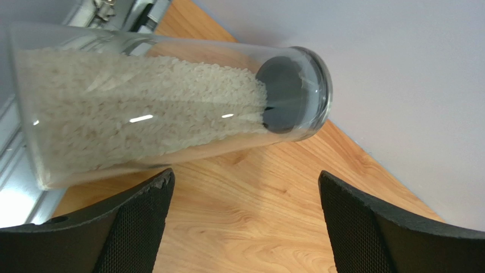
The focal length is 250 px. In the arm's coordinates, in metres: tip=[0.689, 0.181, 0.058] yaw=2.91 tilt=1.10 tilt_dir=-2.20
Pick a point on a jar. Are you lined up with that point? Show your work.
Jar: at (142, 102)
Where the gripper would land if it went straight down: (212, 167)
Gap right in the picture ≈ -0.058 m
Gap up in the picture ≈ 0.035 m
Picture right, in the arm's axes = (cos(yaw), sin(yaw)) = (cos(2.91), sin(2.91)) = (-0.973, 0.230)
Picture up, in the arm's axes = (-sin(yaw), cos(yaw)) = (-0.230, -0.973)
Move = gap right × picture right + gap up × picture up = -0.058 × (-0.973, 0.230) + 0.035 × (-0.230, -0.973) = (0.048, -0.047) m
Target = tip + move = (0.689, 0.181) + (0.048, -0.047) = (0.737, 0.134) m
Length of the move = √(0.048² + (-0.047)²) = 0.067 m
Lined up (within 0.02 m)? 0.067 ≥ 0.02, so no
